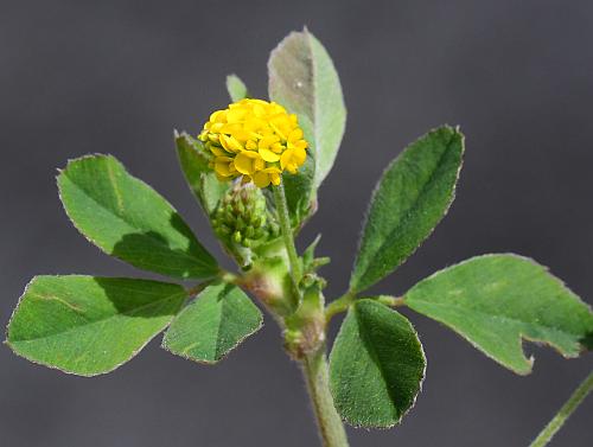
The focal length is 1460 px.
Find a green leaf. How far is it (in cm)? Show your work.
Location: (89, 320)
Endpoints: (8, 334), (179, 306)
Apparent size = sqrt((179 - 8)^2 + (334 - 306)^2) = 173 px
True size: about 1.0 cm
Distance from the camera = focal length * true size / apparent size = 1460 * 1.0 / 173 = 8.4 cm
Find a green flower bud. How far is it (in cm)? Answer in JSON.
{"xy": [244, 218], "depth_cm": 8.6}
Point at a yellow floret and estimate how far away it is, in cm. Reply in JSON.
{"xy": [254, 142], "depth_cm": 8.3}
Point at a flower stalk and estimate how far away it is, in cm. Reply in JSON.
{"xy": [287, 232], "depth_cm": 8.4}
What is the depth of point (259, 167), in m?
0.08
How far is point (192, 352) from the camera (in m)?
0.08
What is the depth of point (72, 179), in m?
0.09
